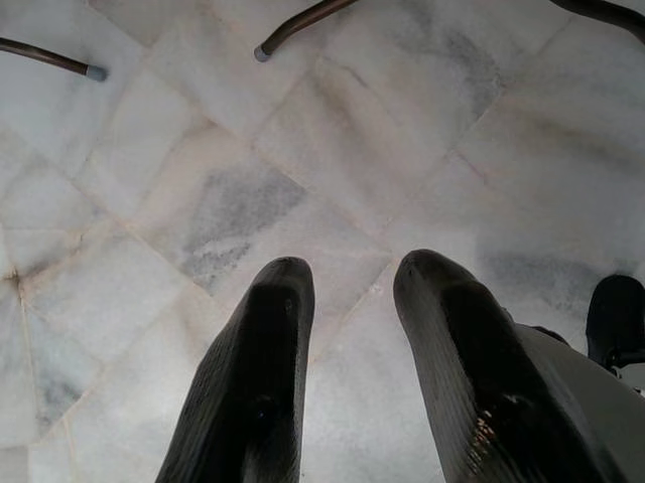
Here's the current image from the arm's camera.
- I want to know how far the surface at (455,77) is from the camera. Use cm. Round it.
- From the lens, the surface at (455,77) is about 64 cm away.
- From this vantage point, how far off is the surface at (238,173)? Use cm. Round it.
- The surface at (238,173) appears at a camera distance of 70 cm.
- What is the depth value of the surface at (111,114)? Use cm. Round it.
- In camera coordinates, the surface at (111,114) has a depth of 76 cm.
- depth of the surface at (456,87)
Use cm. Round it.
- Looking through the camera, the surface at (456,87) is about 64 cm away.
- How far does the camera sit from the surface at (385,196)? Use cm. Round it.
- From the viewpoint of this photo, the surface at (385,196) is 65 cm away.
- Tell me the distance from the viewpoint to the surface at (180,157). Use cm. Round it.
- The surface at (180,157) is at a depth of 72 cm.
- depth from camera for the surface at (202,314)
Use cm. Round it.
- The estimated depth of the surface at (202,314) from the camera is 70 cm.
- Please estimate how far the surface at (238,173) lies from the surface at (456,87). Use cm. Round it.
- As the crow flies, the surface at (238,173) to the surface at (456,87) is 38 cm.
